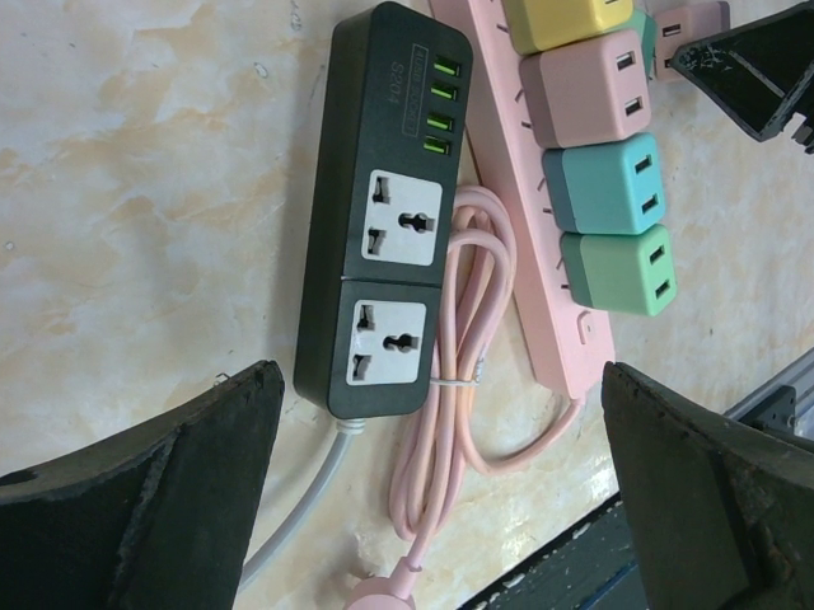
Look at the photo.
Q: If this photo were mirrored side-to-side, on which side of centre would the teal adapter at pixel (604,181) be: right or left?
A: Left
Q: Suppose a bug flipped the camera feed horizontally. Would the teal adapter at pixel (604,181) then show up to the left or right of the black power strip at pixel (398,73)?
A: Left
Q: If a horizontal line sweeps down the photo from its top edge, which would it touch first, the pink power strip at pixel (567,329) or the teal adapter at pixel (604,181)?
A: The teal adapter
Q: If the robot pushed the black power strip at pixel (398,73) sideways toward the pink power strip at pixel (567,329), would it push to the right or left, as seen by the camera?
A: Right
